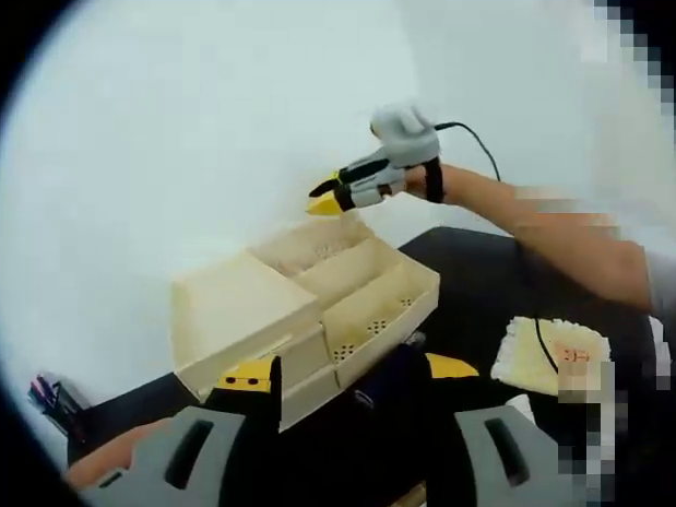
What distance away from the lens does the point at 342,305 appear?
311 mm

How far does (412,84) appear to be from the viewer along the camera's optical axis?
52.1cm

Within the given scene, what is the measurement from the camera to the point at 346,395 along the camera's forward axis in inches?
9.57

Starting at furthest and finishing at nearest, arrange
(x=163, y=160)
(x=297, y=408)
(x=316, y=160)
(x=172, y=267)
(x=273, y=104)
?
(x=316, y=160)
(x=273, y=104)
(x=172, y=267)
(x=163, y=160)
(x=297, y=408)

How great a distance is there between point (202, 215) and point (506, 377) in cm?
45.9

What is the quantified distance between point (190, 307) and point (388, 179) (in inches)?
10.18

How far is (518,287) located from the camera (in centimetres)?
33.7

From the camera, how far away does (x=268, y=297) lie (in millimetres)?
205

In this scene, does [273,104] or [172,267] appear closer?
[172,267]

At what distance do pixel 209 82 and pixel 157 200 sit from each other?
0.650ft

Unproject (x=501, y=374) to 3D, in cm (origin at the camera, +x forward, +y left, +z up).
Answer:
(19.4, -19.2, -14.2)

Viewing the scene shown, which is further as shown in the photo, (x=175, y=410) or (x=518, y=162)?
(x=518, y=162)

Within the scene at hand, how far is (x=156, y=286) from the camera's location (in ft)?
0.875

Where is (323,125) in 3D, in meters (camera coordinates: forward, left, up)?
(0.396, 0.028, 0.246)

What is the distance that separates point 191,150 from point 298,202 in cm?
20.9

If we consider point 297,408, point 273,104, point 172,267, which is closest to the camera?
point 297,408

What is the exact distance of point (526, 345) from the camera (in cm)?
20.6

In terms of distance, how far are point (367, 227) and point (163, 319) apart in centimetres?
39.2

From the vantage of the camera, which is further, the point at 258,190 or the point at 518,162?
the point at 518,162

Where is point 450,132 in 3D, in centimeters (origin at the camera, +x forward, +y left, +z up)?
(55.3, -32.6, 35.4)

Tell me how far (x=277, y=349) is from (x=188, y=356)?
7.5cm

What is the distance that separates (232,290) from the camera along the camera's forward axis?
0.766 feet

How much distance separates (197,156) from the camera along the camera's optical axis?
0.273m
